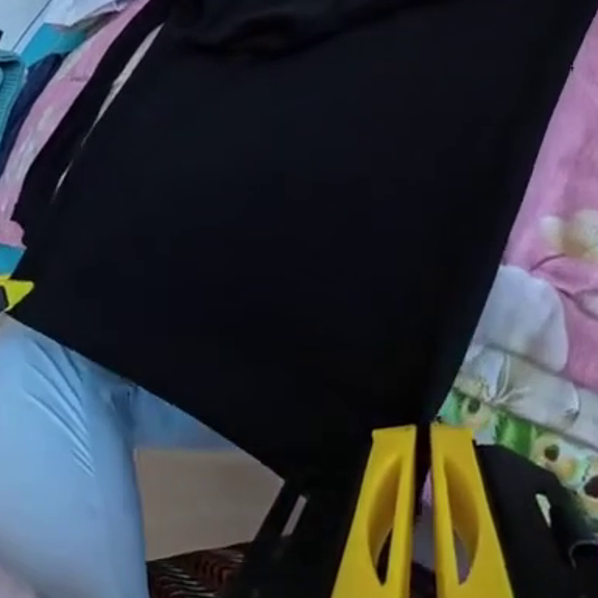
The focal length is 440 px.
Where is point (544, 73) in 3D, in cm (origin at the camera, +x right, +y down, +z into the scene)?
(11.7, -12.9, 20.0)

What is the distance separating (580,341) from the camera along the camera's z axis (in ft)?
0.512

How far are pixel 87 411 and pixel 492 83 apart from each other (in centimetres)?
44.0

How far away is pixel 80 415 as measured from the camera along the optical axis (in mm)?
417

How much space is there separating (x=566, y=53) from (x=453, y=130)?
8.2 centimetres

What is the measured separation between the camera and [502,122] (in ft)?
0.662

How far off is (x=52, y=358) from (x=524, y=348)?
45.6 cm

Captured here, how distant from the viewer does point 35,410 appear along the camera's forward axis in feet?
1.284

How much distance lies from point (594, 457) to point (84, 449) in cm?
42.3

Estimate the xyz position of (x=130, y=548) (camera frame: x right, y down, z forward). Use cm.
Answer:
(-16.9, 21.1, 35.1)

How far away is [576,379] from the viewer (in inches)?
6.14

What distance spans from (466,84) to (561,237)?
0.103 meters

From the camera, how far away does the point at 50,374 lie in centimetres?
43.0

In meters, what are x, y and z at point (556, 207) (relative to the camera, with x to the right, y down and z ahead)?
(0.111, -0.048, 0.176)

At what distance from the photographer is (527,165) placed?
18.8 cm

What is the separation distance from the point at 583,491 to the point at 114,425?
0.445 meters

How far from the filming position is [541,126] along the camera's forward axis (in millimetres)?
192

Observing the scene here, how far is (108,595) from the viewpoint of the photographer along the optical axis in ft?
0.973
